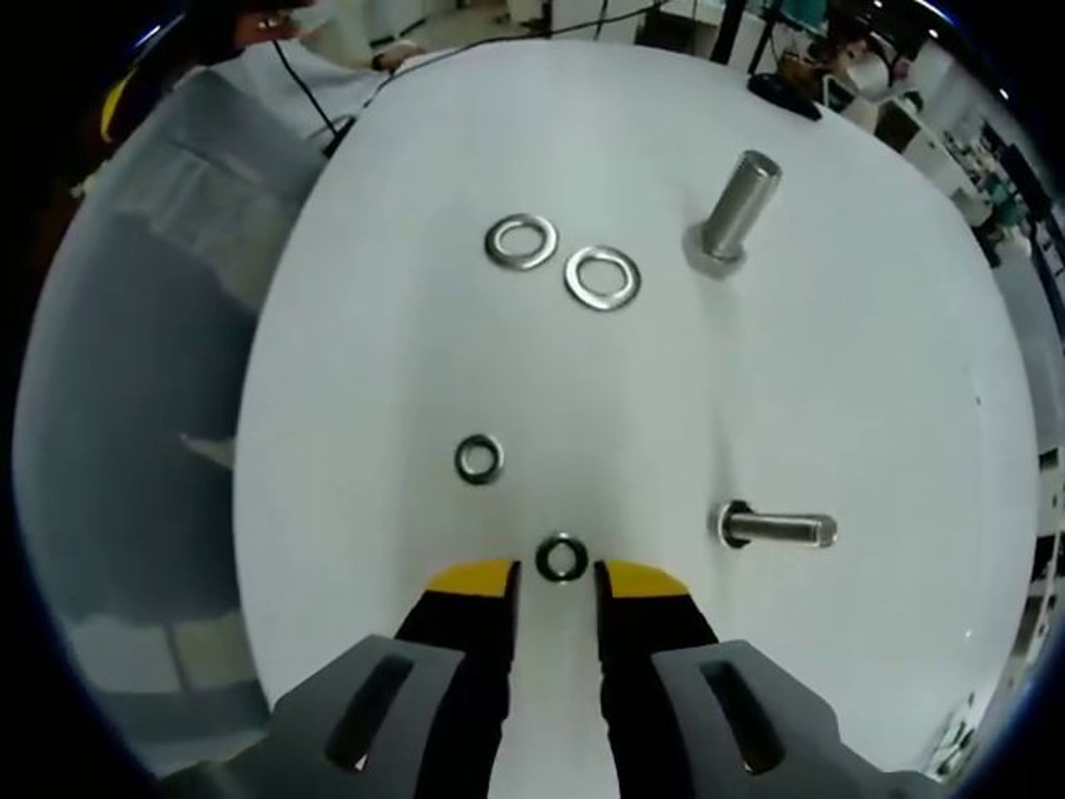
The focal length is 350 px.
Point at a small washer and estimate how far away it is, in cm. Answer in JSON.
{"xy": [563, 558], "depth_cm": 12.1}
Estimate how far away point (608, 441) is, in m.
0.131
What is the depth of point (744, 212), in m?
0.112
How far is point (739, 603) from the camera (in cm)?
11.3
